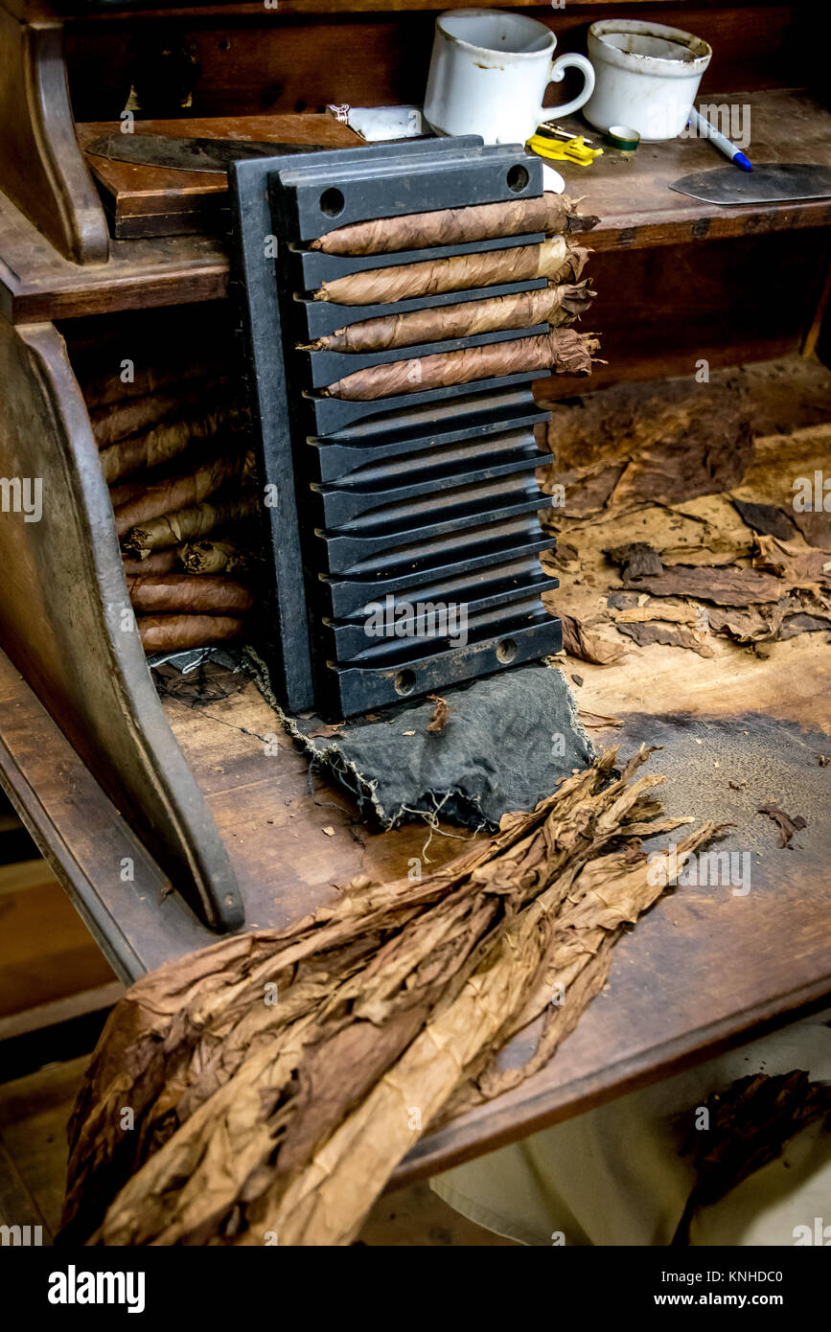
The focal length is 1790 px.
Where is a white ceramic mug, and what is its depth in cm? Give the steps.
Location: (496, 75)
Opposite edges: (429, 74), (592, 78)
Size in pixels = sqrt((592 - 429)^2 + (78 - 74)^2) = 163 px
Actual size: about 10.9 cm
Distance = focal length * actual size / size in pixels = 1790 * 10.9 / 163 = 119.7 cm
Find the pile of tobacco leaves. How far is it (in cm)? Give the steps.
Location: (356, 1031)
Opposite edges: (62, 1233), (713, 829)
Size in pixels = sqrt((713 - 62)^2 + (1233 - 829)^2) = 766 px
Actual size: about 40.0 cm
Distance = focal length * actual size / size in pixels = 1790 * 40.0 / 766 = 93.5 cm
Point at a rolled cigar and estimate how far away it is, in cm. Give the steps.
Location: (461, 318)
Opposite edges: (304, 348), (591, 297)
Size in pixels = sqrt((591 - 304)^2 + (348 - 297)^2) = 291 px
Actual size: about 17.8 cm
Distance = focal length * actual size / size in pixels = 1790 * 17.8 / 291 = 109.5 cm
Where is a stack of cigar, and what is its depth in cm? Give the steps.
Location: (178, 502)
Opposite edges: (157, 369), (202, 644)
Size in pixels = sqrt((202 - 157)^2 + (644 - 369)^2) = 279 px
Actual size: about 19.0 cm
Distance = focal length * actual size / size in pixels = 1790 * 19.0 / 279 = 121.9 cm
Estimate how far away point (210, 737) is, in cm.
114.8
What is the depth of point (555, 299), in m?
1.131
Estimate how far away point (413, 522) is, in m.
1.122
